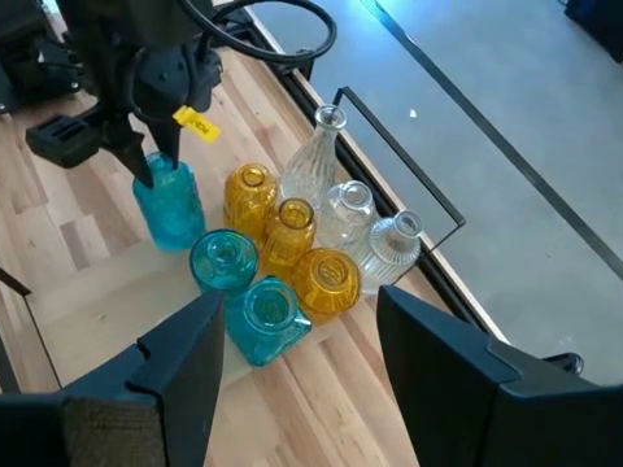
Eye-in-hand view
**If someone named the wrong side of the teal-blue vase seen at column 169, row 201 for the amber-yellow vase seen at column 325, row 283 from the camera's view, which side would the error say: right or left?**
Left.

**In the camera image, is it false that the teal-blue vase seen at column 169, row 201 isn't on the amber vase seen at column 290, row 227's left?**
Yes.

